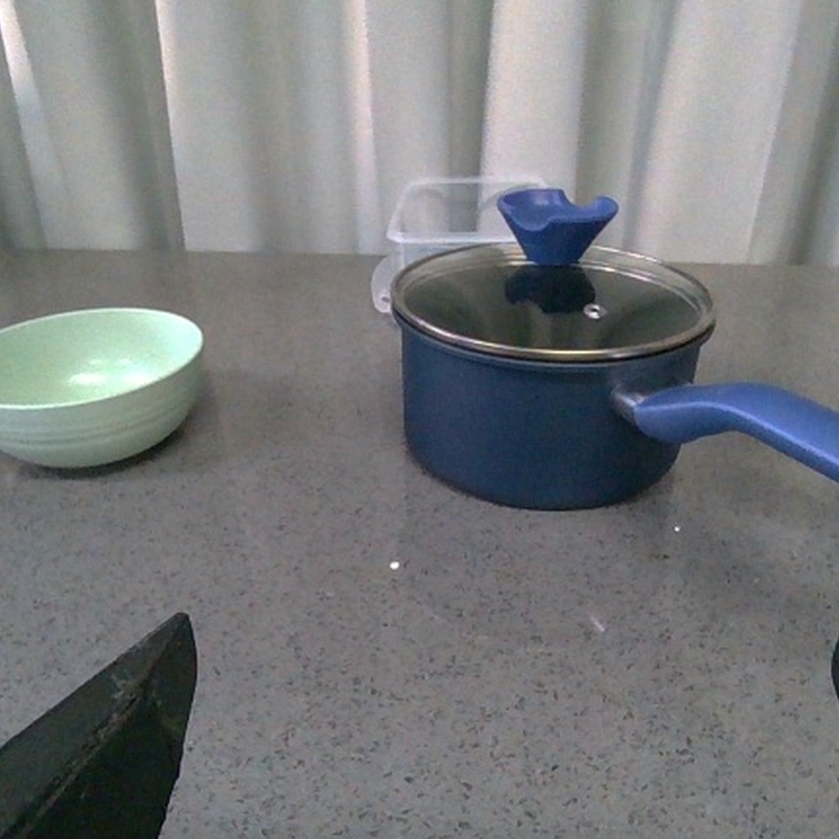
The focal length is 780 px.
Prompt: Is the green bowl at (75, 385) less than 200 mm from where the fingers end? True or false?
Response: False.

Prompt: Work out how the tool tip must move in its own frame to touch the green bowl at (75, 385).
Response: Left 230 mm, down 126 mm and forward 356 mm.

